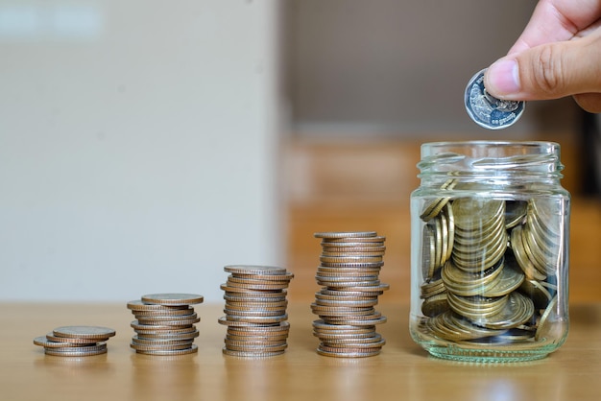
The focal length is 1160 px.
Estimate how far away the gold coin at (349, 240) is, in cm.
43.9
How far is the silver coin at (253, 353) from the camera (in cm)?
44.5
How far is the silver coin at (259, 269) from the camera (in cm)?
44.1
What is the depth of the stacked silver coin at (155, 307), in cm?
44.5
